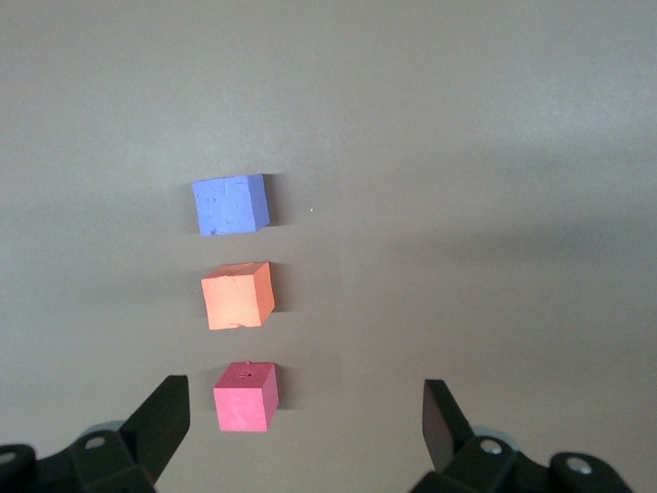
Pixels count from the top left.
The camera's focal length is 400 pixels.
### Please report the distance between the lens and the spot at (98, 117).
Approx. 18.5 inches

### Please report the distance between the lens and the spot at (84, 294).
Approx. 20.7 inches

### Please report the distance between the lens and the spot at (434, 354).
Approx. 19.4 inches

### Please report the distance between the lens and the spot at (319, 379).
Approx. 20.4 inches

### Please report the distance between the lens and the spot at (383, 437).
Approx. 20.7 inches

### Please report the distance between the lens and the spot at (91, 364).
Approx. 21.6 inches

